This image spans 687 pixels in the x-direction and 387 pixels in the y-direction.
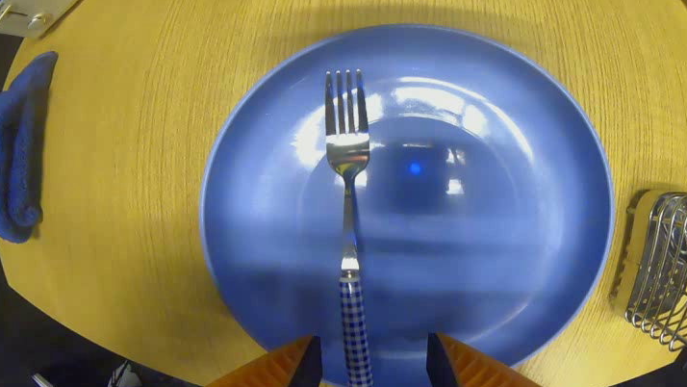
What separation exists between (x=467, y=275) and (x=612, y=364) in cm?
17.9

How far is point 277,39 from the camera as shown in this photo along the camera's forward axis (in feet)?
0.553

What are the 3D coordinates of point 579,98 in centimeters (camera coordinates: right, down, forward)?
(14.1, -7.1, 14.5)

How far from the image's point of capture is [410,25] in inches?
5.02

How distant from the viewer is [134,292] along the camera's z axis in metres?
0.203

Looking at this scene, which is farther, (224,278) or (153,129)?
(153,129)

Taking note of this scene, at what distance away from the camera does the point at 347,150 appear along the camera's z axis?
15.6cm

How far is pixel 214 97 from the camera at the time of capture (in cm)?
17.7

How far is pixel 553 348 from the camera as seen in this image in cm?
15.4

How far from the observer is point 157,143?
0.187 m

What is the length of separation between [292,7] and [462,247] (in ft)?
0.641

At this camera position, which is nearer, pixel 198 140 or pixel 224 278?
pixel 224 278

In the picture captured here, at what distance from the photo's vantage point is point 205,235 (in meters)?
0.142

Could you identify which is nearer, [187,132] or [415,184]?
[415,184]

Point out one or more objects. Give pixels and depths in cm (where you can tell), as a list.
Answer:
- blue plate (508, 244): 15.2 cm
- folded blue cloth (11, 148)
- round wooden table (141, 148): 19.0 cm
- fork (347, 235): 15.6 cm

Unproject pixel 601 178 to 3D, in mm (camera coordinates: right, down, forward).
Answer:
(129, -12, 121)

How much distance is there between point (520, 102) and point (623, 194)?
10.4cm

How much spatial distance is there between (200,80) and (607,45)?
27.5 centimetres
